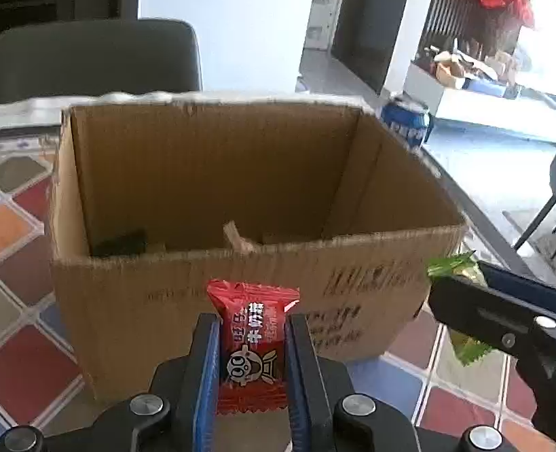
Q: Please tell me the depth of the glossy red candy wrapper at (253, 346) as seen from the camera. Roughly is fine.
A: Roughly 12 centimeters
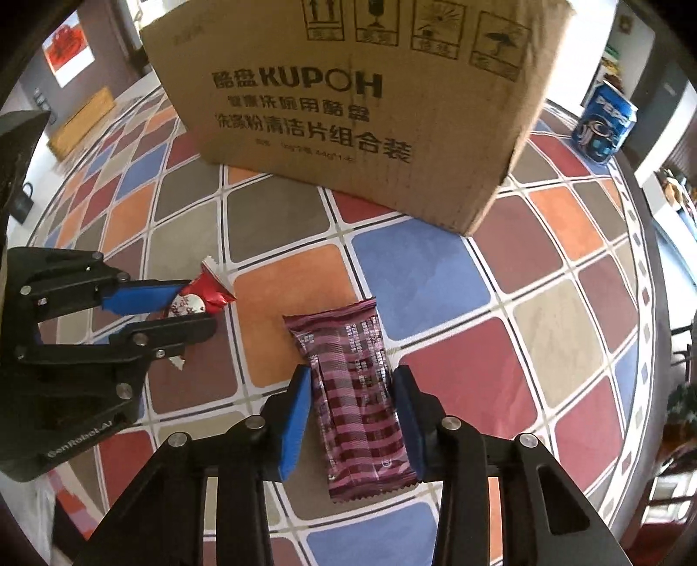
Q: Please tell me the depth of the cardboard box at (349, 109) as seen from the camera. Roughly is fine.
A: Roughly 10 centimeters
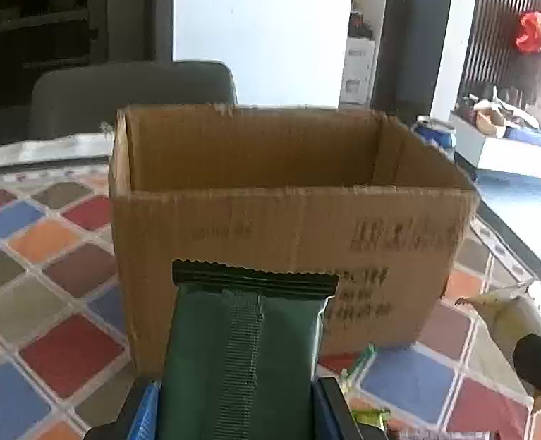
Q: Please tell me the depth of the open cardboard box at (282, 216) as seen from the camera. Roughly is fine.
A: Roughly 24 centimeters
